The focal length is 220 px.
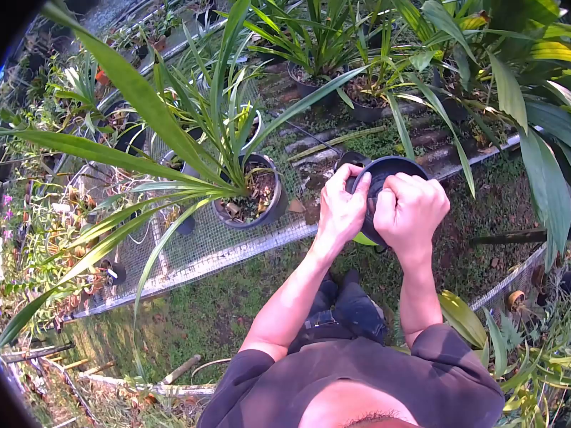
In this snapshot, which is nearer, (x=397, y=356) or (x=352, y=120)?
(x=397, y=356)

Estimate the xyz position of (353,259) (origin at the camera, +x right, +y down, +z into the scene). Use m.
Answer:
(0.428, 0.289, 1.317)

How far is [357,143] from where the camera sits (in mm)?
704

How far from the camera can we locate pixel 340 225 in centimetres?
29.7

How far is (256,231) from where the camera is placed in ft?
2.54

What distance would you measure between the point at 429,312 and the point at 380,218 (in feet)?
0.72

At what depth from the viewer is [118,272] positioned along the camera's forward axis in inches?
31.36

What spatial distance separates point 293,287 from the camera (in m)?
0.34

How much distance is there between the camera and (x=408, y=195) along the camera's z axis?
0.22m

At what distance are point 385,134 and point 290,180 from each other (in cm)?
38.3

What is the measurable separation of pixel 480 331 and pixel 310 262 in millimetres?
628

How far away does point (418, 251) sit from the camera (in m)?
0.24

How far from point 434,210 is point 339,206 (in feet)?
0.43

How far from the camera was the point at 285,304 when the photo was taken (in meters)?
0.35

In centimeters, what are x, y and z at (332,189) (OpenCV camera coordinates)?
(6.8, -3.7, 31.6)

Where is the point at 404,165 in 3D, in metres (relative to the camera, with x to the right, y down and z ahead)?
(0.190, -0.080, 0.311)

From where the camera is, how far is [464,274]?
112.0cm

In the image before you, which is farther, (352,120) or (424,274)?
(352,120)

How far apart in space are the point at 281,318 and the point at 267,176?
42.4 centimetres

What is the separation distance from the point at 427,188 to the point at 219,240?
0.72 m
